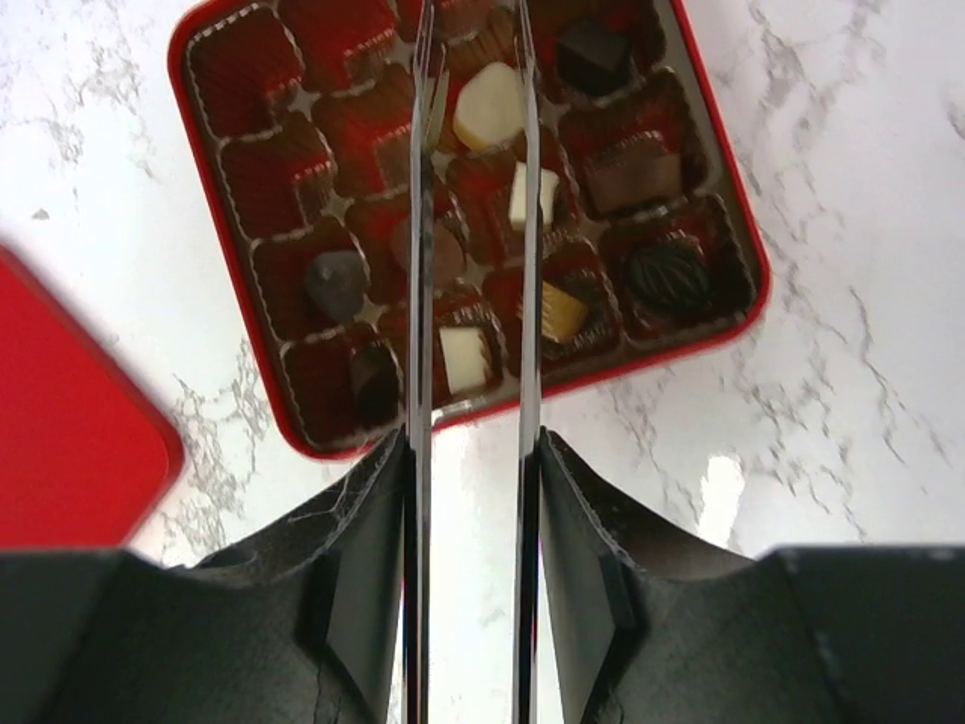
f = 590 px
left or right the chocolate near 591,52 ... Right.
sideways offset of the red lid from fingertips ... 21.0 centimetres to the left.
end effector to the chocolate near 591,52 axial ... 14.4 centimetres.
